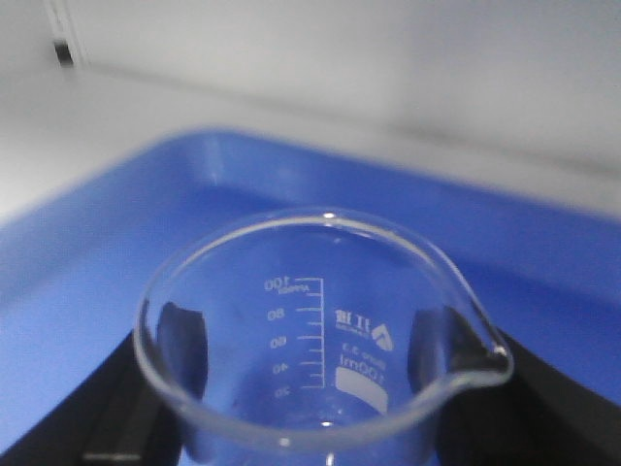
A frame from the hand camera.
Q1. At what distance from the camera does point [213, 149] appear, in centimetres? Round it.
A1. 32 cm

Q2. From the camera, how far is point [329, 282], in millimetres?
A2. 118 mm

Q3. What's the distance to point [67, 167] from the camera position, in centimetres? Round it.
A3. 37 cm

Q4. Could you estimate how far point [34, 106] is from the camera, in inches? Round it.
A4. 19 in

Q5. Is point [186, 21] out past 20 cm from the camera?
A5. yes

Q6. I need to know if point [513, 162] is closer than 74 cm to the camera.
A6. yes

